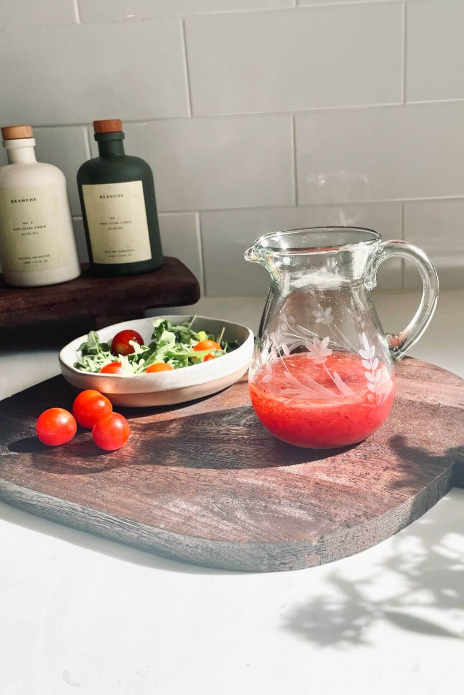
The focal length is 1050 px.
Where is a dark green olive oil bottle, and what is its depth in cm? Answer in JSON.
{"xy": [119, 207], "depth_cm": 112.9}
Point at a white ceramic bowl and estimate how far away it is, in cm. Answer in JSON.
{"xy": [163, 381], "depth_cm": 90.7}
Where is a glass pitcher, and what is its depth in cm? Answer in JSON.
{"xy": [328, 334], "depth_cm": 82.0}
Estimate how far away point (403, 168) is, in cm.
122.9
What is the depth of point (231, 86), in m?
1.21
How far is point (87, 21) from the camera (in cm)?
120.4
